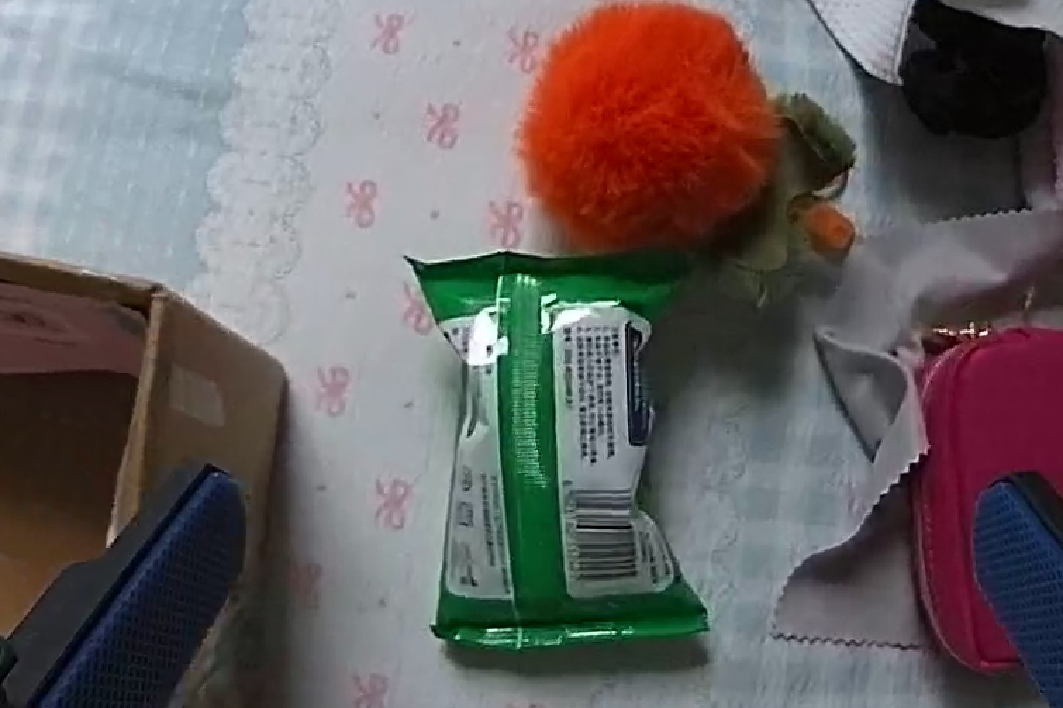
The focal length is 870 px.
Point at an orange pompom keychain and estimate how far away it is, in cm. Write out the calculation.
Position in the image: (648, 130)
Edge pixels: (584, 15), (701, 242)
Apparent span = √((701 - 584)² + (242 - 15)²) = 255 px
True span ≈ 7.0 cm
Distance = focal length · true span / apparent span = 870 · 7.0 / 255 = 23.9 cm
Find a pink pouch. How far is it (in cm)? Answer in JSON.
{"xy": [1031, 397], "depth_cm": 22.5}
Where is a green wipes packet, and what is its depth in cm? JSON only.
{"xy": [554, 556], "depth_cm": 21.3}
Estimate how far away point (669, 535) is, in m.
0.246
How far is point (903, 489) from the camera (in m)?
0.247
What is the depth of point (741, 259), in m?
0.238
